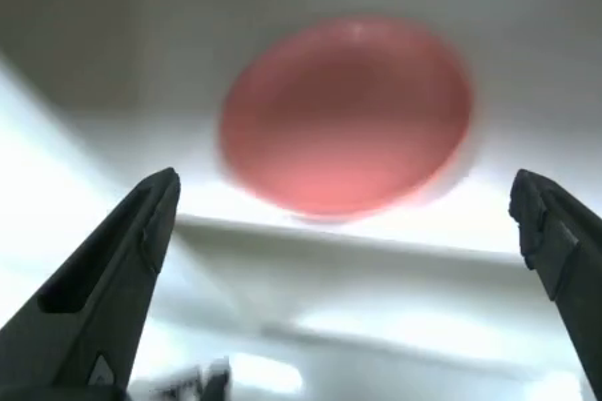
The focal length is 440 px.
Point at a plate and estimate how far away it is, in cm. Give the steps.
Position in the image: (346, 113)
Opposite edges: (220, 119), (470, 119)
Apparent size = 470 - 220 = 250 px
Actual size ≈ 16.0 cm
Depth = focal length * actual size / apparent size = 440 * 16.0 / 250 = 28.2 cm
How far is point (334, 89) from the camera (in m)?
0.291
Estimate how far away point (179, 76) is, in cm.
33.6
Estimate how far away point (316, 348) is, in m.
0.604
